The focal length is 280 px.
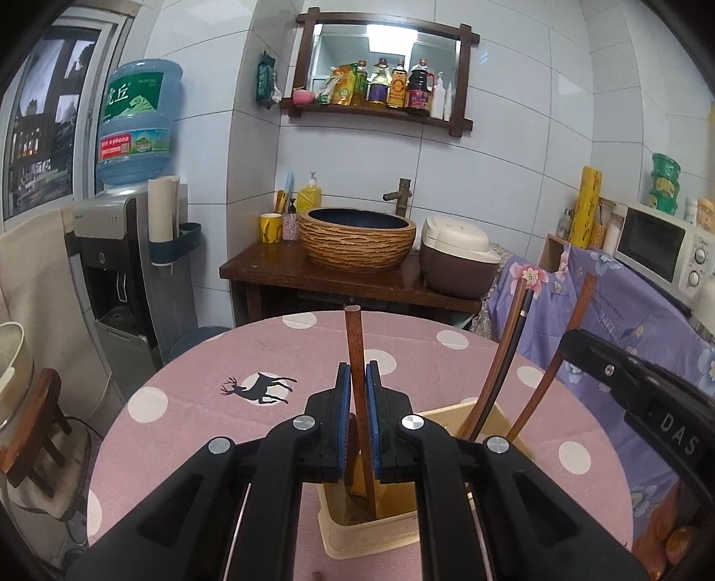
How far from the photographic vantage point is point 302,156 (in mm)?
1024

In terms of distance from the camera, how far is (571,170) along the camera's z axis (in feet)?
2.99

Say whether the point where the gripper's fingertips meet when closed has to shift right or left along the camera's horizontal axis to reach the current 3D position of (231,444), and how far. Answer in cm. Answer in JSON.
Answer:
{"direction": "left", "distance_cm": 3.6}

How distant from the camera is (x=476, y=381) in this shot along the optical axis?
43.7cm

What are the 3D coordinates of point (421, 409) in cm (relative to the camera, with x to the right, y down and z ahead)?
(9.3, 16.1, 37.4)

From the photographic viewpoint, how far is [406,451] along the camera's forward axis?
6.9 cm

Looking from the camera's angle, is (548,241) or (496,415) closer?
(496,415)

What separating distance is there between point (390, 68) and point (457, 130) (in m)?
0.37

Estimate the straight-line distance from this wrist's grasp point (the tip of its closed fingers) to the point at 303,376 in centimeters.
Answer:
30.5

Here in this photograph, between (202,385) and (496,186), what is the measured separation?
1237 millimetres

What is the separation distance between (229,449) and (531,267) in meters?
0.89

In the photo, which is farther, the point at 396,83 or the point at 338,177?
the point at 338,177

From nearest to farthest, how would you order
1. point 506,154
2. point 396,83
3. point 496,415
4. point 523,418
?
point 523,418, point 496,415, point 396,83, point 506,154

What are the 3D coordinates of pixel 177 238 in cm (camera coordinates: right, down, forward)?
(-48.4, -16.4, 60.7)

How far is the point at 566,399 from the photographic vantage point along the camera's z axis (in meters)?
0.39

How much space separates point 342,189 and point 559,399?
1.05 metres

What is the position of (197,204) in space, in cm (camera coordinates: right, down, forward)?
(-51.8, -30.8, 73.9)

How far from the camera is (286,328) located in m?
0.52

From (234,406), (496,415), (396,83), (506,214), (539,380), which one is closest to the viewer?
(496,415)

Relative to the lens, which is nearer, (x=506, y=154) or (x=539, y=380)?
(x=539, y=380)

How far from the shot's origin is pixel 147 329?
0.65 meters

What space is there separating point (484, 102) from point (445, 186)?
0.44m

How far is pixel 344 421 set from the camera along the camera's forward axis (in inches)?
3.19

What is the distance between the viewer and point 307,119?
3.120ft

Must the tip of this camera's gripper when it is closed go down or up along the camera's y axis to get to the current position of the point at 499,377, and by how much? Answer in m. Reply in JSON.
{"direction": "down", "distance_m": 0.024}

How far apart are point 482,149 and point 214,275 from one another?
1.17 metres

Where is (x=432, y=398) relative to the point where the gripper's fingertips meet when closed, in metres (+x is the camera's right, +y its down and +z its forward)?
(0.116, 0.118, 0.265)
